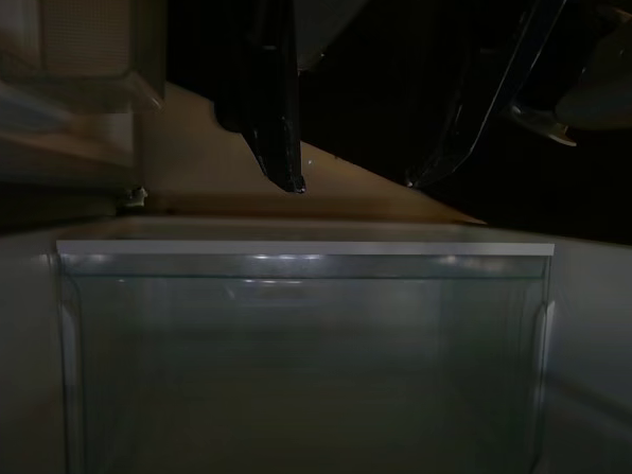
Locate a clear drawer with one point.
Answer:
(299, 371)

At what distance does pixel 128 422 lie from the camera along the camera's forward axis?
43.8cm

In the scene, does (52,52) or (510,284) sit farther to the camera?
(510,284)

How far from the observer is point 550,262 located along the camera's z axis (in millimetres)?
395

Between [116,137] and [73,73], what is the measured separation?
226 mm

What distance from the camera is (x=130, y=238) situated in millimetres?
347

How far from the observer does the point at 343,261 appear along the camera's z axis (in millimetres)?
378

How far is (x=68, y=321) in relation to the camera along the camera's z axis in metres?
0.342

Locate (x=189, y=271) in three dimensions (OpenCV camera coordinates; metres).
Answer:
(-0.109, 0.030, 0.360)

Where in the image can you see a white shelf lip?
(299, 248)

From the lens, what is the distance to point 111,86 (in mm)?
300

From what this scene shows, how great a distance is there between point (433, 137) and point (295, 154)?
3.0 cm

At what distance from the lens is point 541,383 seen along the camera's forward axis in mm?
396

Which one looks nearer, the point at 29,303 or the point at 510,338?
the point at 29,303

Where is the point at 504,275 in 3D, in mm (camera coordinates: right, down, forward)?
(185, 38, 409)

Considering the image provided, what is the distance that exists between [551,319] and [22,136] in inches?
17.92

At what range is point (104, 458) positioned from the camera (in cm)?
38.7

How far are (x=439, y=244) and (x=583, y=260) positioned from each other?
12.2 centimetres
